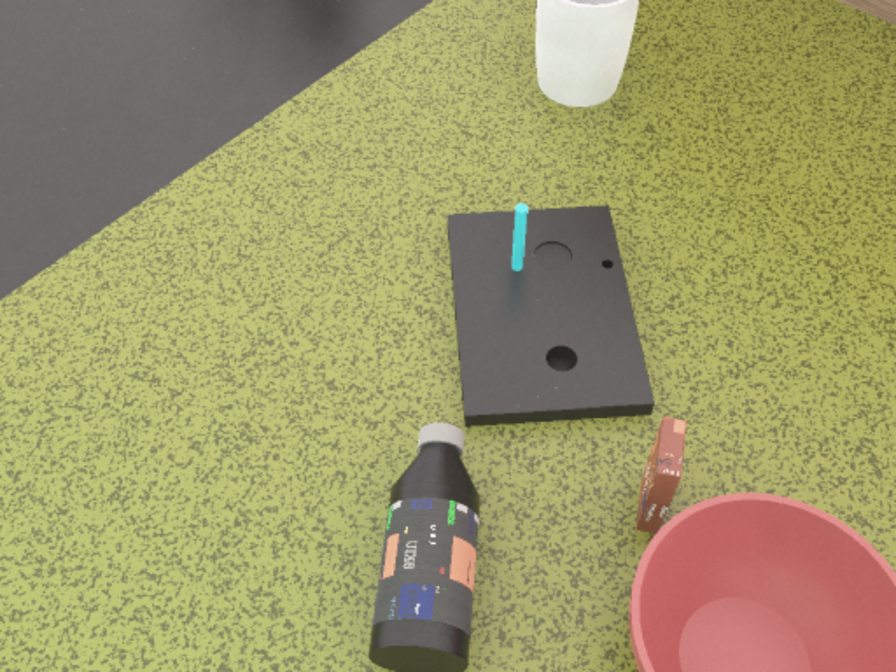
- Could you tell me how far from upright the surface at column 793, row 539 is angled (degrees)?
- 21 deg.
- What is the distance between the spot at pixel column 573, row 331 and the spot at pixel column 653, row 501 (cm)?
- 16 centimetres.
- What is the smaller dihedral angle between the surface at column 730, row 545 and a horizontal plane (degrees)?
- 59 deg.
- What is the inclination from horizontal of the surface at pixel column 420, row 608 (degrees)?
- 1 deg.
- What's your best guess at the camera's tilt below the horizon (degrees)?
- 54 deg.
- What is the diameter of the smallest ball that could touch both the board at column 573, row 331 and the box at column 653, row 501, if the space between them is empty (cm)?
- 5 centimetres.
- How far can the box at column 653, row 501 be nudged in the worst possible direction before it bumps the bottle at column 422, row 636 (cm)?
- 10 centimetres.
